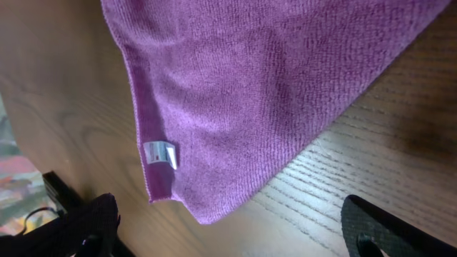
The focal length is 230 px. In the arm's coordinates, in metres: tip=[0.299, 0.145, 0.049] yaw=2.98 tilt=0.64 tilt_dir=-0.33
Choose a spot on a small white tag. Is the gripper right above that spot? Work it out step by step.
Small white tag: pixel (158, 154)
Spot straight below the gripper: (274, 169)
Offset right in the picture: about -0.114 m
Offset up in the picture: about -0.027 m (measured parallel to the ground, though from here the point appears above the landing spot)
Picture right, in the arm's axes = (cos(yaw), sin(yaw)) = (cos(2.98), sin(2.98)) = (-0.987, 0.161)
Picture up, in the arm's axes = (-sin(yaw), cos(yaw)) = (-0.161, -0.987)
Move = offset right * picture right + offset up * picture up = -0.114 * (-0.987, 0.161) + (-0.027) * (-0.161, -0.987) = (0.117, 0.008) m
Target = tip + move = (0.299, 0.145) + (0.117, 0.008) = (0.416, 0.153) m
Length of the move = sqrt(0.117^2 + 0.008^2) = 0.117 m
Lined up (within 0.02 m)? 0.117 >= 0.02, so no
